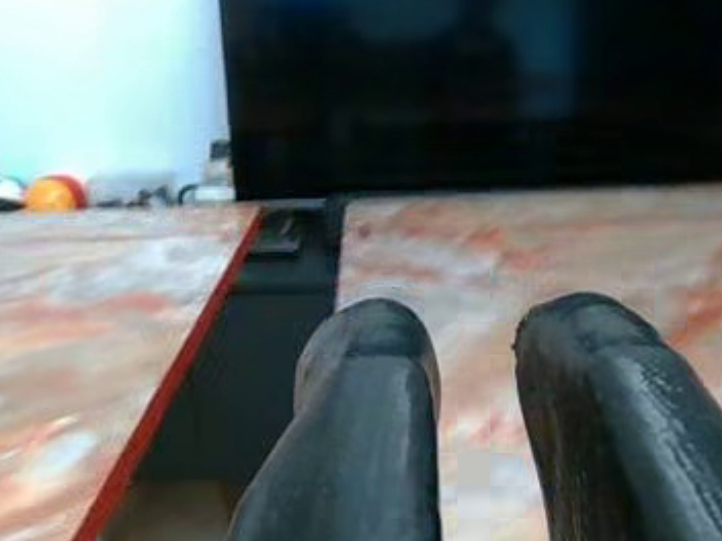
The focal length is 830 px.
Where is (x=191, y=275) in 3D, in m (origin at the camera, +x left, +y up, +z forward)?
(0.154, -0.006, 0.754)

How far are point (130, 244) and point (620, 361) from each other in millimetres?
836

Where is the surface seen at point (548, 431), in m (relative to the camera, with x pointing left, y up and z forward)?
(-0.020, -0.017, 0.087)

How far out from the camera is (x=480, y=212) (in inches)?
36.92

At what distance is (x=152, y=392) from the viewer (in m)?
0.506

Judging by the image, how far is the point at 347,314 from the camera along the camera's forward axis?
3.87 inches

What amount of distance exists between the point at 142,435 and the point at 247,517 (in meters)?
0.420

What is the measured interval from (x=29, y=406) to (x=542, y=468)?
45.9 centimetres

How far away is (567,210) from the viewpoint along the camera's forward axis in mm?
934

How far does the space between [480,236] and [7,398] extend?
1.594 feet

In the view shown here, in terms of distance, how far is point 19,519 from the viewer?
37.0 cm

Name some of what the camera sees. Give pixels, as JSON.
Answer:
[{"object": "dark screen", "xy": [565, 29]}]

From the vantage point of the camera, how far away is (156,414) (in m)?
0.498

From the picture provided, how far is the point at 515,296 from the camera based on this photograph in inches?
25.63

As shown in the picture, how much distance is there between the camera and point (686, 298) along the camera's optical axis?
2.056ft
